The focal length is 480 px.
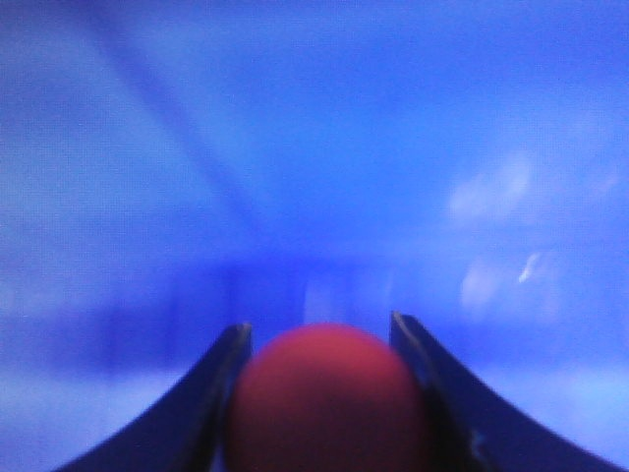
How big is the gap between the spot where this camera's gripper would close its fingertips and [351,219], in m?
0.06

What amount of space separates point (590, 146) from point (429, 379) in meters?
0.07

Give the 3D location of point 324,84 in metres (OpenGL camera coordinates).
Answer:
(0.003, 0.028, -0.097)

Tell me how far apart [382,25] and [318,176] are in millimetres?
53

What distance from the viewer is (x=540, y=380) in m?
0.15

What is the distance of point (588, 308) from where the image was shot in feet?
0.52

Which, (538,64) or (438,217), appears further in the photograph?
(438,217)

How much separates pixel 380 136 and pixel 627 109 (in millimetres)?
53

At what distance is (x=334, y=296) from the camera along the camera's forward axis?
6.76 inches

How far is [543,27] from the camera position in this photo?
0.275ft

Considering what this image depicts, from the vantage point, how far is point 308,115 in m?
0.11

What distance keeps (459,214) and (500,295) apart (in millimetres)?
33

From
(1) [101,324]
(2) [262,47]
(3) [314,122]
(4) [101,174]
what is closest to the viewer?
(2) [262,47]

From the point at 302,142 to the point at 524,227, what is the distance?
0.09 metres

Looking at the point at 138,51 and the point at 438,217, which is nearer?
the point at 138,51

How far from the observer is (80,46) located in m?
0.09

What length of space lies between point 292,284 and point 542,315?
0.277 feet

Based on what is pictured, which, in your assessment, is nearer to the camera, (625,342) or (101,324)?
(625,342)

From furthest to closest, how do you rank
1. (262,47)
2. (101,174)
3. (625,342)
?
(625,342) → (101,174) → (262,47)

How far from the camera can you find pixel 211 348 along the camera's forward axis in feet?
0.33

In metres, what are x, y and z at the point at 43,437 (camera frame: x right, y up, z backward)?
(-0.092, -0.073, -0.167)

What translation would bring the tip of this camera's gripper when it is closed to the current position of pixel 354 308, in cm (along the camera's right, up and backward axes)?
(1.2, 0.3, -5.3)

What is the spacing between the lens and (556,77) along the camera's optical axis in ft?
0.31

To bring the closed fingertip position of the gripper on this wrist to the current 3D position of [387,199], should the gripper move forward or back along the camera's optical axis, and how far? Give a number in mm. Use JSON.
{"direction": "forward", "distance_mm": 27}

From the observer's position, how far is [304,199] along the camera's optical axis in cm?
14.4

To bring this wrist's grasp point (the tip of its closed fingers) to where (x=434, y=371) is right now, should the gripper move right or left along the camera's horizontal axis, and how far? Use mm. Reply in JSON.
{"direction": "right", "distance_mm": 19}

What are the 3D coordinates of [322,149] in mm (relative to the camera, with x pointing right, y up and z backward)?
(3, 18, -119)
